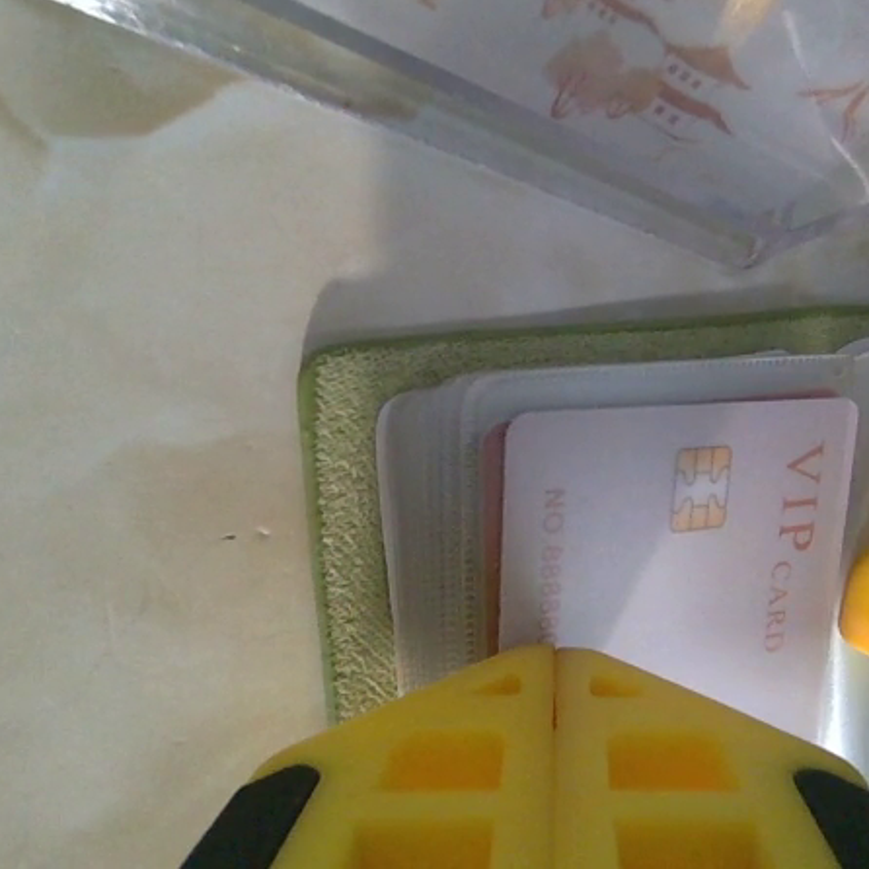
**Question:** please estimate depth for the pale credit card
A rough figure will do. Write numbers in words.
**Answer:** Ten centimetres

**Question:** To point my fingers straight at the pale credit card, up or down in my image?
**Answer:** Up

